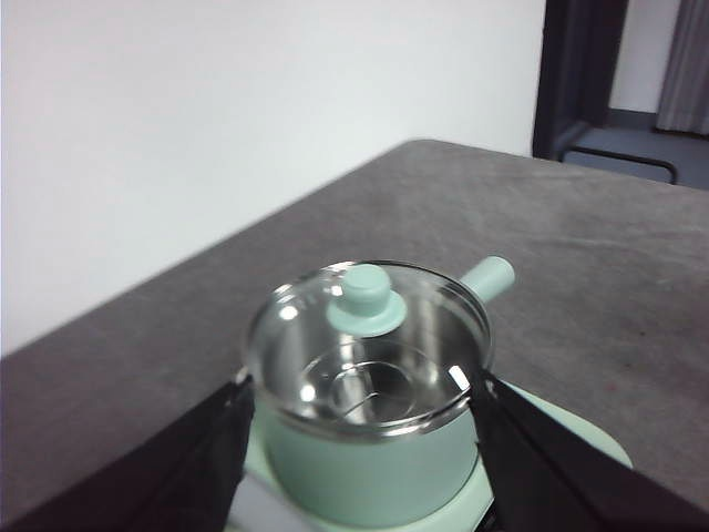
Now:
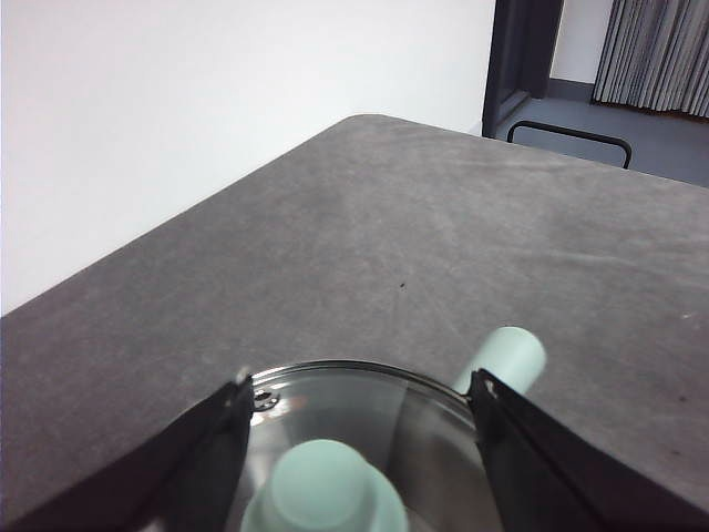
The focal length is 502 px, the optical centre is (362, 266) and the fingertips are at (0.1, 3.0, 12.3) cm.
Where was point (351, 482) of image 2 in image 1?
[380, 278]
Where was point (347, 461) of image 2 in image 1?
[378, 271]
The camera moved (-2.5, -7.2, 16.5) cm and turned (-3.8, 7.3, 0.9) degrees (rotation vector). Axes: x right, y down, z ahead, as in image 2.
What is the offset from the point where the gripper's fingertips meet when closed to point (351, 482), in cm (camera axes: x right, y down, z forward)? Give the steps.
Same point in image 1: (380, 278)
Lens distortion: small
Corrected for the turn = (380, 278) rotated by (3.8, -7.3, -0.9) degrees = (316, 245)
Shift in y = 245 - 482 = -237 px
Pixels from centre = 245 - 266 = -21 px
Depth = (focal length × move down - pixels from centre × move ahead) / shift = (502 × (-7.2) - (-21) × 16.5) / (-237) = (-3614.4 - (-346.5)) / (-237) = -3267.9 / (-237) = 13.8 cm
Right of the camera = (x - centre x) × depth / focal length = (351 - 362) × 13.8 / 502 = -0.3 cm
Down from the camera = (y - centre y) × depth / focal length = (482 - 266) × 13.8 / 502 = 5.9 cm
Offset = (right, down, depth) - fingertips = (-0.3, 5.9, 13.8) - (0.1, 3.0, 12.3) = (-0.4, 2.9, 1.5) cm
Between the fingers? no
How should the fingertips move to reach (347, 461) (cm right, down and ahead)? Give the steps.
Same point in image 1: (378, 271)
Lens distortion: small
Corrected for the turn = (378, 271) rotated by (3.8, -7.3, -0.9) degrees = (314, 238)
Shift in y = 238 - 461 = -223 px
Pixels from centre = 238 - 266 = -28 px
Depth = (focal length × move down - pixels from centre × move ahead) / shift = (502 × (-7.2) - (-28) × 16.5) / (-223) = (-3614.4 - (-462)) / (-223) = -3152.4 / (-223) = 14.1 cm
Right of the camera = (x - centre x) × depth / focal length = (347 - 362) × 14.1 / 502 = -0.4 cm
Down from the camera = (y - centre y) × depth / focal length = (461 - 266) × 14.1 / 502 = 5.5 cm
Offset = (right, down, depth) - fingertips = (-0.4, 5.5, 14.1) - (0.1, 3.0, 12.3) = (-0.5, 2.5, 1.8) cm
Between the fingers? no
